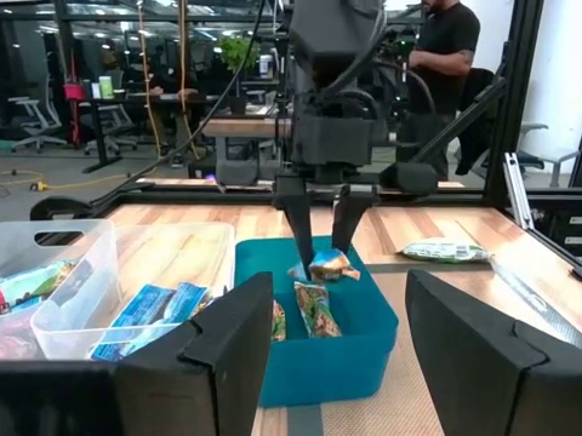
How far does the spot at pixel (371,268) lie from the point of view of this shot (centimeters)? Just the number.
52.2
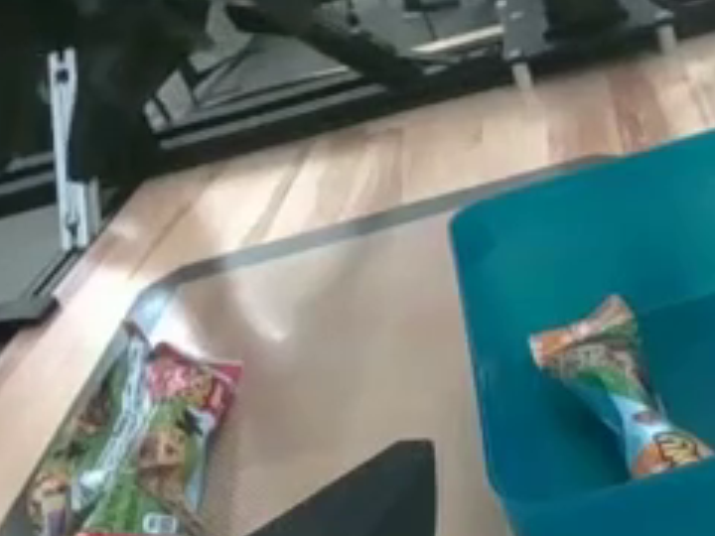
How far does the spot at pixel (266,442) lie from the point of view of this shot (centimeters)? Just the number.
40.8
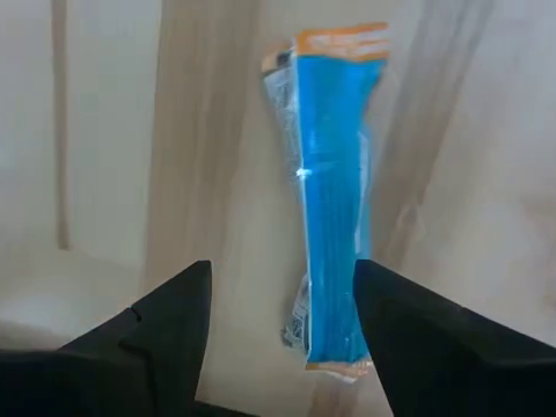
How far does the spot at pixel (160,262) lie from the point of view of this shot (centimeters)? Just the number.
16.5
